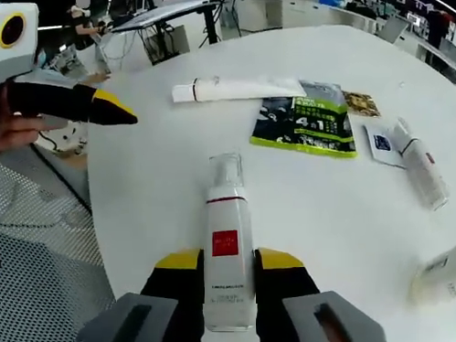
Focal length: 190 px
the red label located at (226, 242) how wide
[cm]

Around 1.5 cm.

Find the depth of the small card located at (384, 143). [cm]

Around 18.2 cm.

